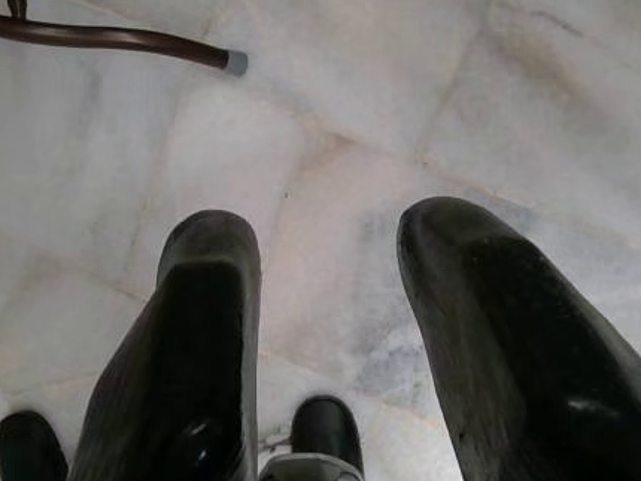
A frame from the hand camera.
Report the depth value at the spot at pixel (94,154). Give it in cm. 65.9 cm
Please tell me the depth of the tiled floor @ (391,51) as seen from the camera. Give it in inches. 26.3 in
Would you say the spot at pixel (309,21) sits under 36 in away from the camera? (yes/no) Yes
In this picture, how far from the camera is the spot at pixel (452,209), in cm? 9.5 cm
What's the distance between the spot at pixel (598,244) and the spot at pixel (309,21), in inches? 15.4 in
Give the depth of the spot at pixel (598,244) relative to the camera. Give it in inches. 25.5 in
